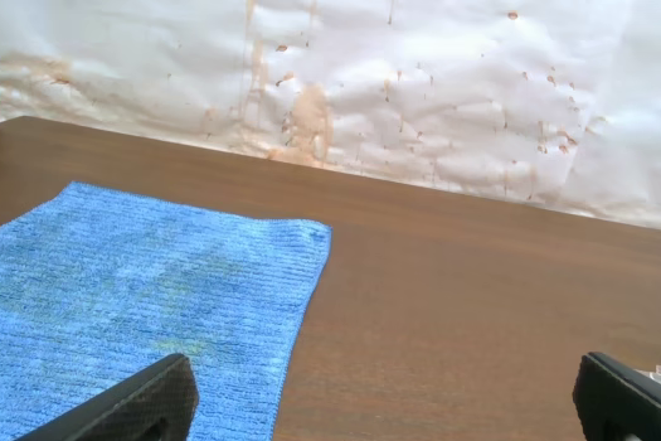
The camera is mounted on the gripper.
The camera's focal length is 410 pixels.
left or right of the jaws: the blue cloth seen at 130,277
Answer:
left
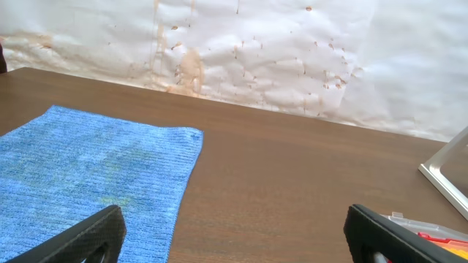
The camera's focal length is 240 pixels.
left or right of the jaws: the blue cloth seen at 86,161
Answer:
left
